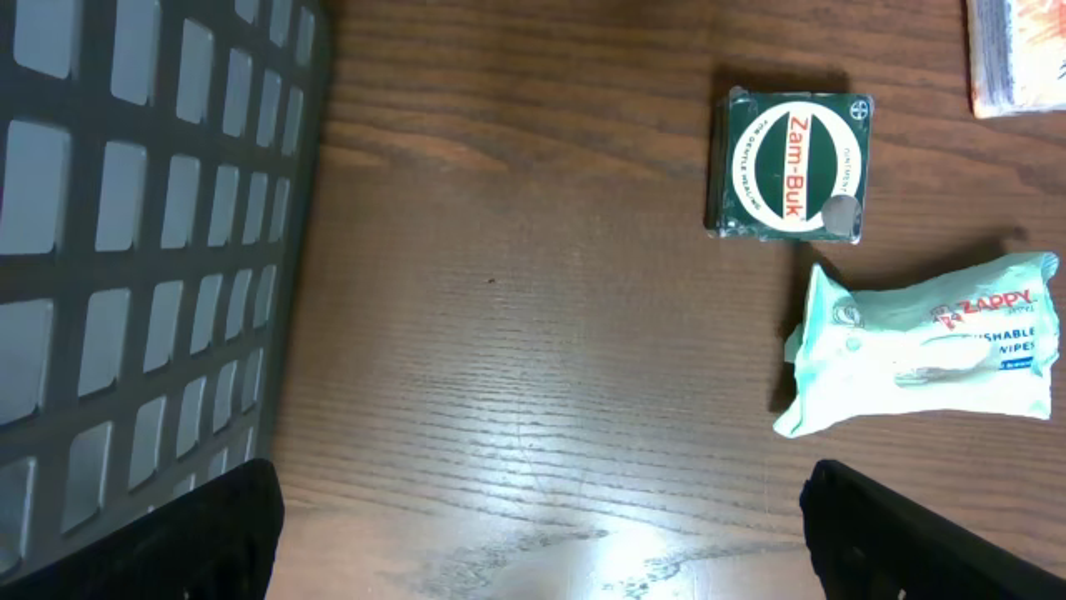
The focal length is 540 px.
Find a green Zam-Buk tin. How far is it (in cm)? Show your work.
Pixel: (790, 144)
Edge pixels: (785, 239), (794, 94)
Size in pixels = sqrt((794 - 785)^2 + (239 - 94)^2) = 145 px
Actual size: about 6.1 cm
Depth = focal length * actual size / size in pixels = 540 * 6.1 / 145 = 22.7 cm
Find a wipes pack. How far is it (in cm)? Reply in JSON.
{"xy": [941, 344], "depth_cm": 22.4}
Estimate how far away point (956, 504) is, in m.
0.269
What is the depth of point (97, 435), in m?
0.139
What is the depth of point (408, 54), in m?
0.262
